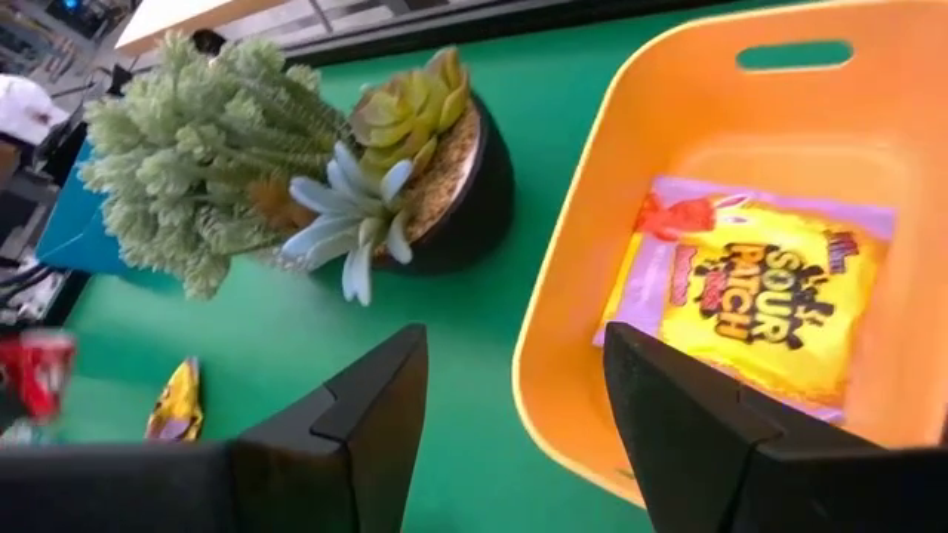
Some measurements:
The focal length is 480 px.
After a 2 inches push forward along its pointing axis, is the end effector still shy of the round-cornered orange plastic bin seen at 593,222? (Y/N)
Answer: Y
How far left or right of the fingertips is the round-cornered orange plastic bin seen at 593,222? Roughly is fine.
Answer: right by 3 centimetres
